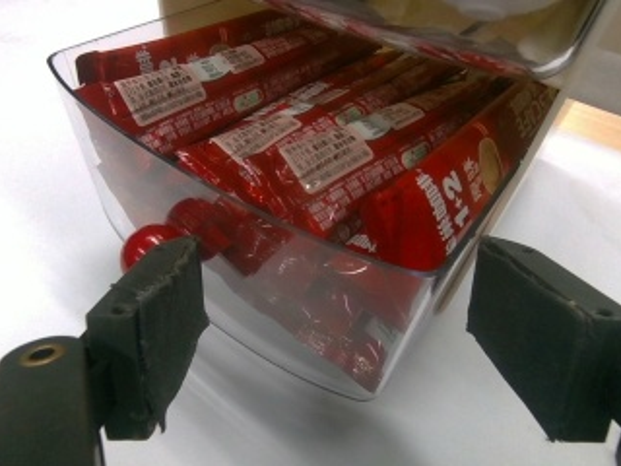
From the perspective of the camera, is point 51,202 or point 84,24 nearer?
point 51,202

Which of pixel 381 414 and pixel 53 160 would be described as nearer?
pixel 381 414

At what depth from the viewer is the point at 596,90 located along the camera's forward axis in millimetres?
1722

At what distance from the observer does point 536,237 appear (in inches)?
7.93

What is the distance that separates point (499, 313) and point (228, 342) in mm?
98

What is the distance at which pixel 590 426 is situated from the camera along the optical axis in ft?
0.223

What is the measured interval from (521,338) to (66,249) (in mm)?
171

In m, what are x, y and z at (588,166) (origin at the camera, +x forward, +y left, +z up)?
(0.245, -0.159, 0.038)

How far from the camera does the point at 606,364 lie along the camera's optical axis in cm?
6.5

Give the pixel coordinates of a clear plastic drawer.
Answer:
(276,282)

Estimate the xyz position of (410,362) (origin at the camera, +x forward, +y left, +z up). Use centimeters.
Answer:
(15.3, -3.6, -4.7)

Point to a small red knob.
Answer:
(144, 241)

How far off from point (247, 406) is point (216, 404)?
0.010 m

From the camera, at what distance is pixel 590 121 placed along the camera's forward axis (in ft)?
1.060

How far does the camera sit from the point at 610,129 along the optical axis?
31.7 centimetres

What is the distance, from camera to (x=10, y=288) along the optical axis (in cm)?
15.9

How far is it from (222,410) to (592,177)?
229 mm

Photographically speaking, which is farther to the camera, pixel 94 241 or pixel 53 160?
pixel 53 160

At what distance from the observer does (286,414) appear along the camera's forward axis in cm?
13.7
